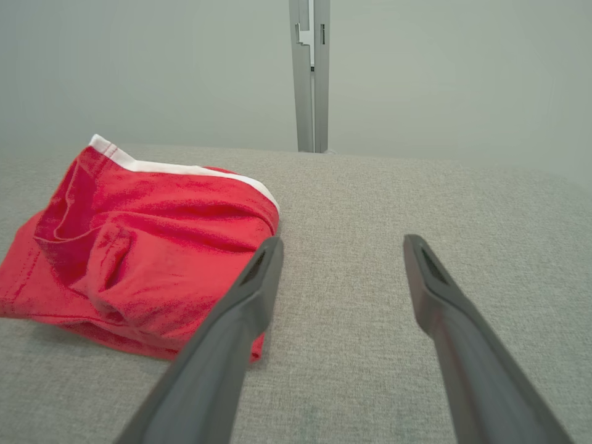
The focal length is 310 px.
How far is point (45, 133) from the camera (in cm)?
78.8
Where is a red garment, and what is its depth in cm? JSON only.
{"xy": [124, 261], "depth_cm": 17.6}
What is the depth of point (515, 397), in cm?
5.5
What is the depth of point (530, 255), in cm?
26.9
